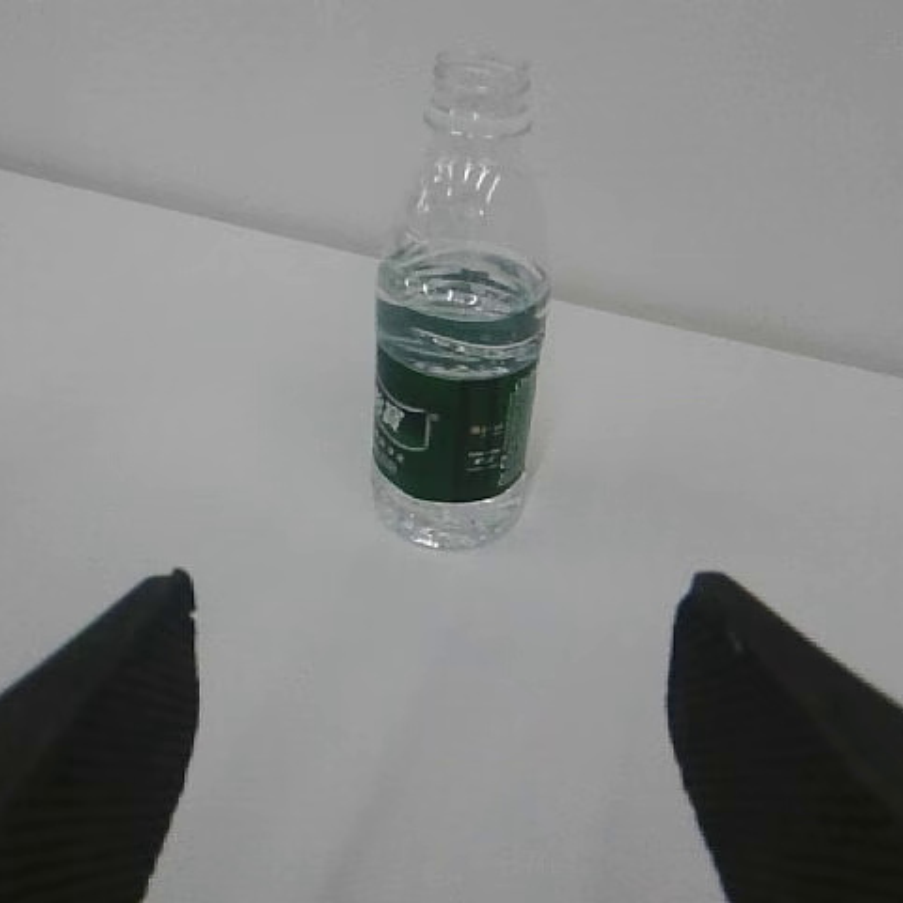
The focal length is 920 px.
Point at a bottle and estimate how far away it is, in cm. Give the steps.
Pixel: (458, 311)
Edges: (456, 549), (468, 58)
Apparent size = sqrt((468 - 456)^2 + (549 - 58)^2) = 491 px
Physical size: about 17.3 cm
Distance = focal length * physical size / apparent size = 920 * 17.3 / 491 = 32.4 cm
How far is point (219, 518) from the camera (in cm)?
36.0
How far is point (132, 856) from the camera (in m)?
0.097
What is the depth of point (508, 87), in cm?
27.1
